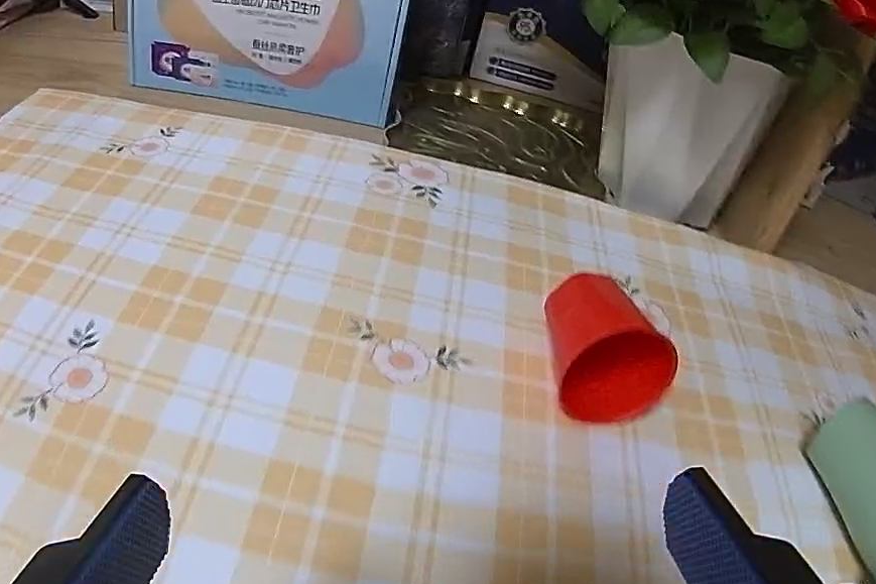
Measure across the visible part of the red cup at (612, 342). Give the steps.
True size ≈ 8.1 cm
Edge pixels: (602, 276), (624, 420)
Size in the image = √((624 - 602)² + (420 - 276)²) = 146 px
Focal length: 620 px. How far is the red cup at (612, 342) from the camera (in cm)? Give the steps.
Depth = focal length · true size / size in the image = 620 · 8.1 / 146 = 34.4 cm
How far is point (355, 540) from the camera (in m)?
0.249
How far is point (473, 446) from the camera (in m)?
0.299
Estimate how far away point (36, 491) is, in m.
0.228
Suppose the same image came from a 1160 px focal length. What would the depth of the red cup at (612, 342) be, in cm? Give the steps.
Depth = focal length · true size / size in the image = 1160 · 8.1 / 146 = 64.4 cm
